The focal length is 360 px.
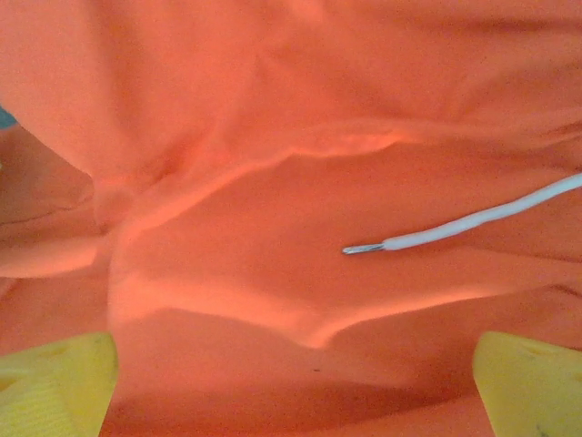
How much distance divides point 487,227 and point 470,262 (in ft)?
0.061

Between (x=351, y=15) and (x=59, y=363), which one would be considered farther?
(x=351, y=15)

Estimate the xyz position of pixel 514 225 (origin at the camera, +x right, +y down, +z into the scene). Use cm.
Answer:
(10.1, 0.5, 16.2)

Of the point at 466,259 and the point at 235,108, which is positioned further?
the point at 235,108

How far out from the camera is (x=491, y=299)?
6.53 inches

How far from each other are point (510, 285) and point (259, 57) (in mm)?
175

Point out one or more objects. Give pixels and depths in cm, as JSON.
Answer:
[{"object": "white drawstring", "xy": [464, 223], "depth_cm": 16.4}]

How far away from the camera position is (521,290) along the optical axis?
0.531 ft

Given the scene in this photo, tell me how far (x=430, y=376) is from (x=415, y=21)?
0.176 metres

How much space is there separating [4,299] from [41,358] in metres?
0.296

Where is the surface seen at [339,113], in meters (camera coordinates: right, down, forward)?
(0.024, -0.054, 0.188)

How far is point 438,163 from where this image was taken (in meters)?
0.172

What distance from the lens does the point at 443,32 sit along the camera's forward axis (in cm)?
16.9

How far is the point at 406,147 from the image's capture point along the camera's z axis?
176 millimetres

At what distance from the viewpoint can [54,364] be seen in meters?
0.073

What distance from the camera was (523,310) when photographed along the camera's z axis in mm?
162

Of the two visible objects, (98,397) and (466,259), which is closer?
(98,397)

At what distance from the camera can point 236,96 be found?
205 millimetres
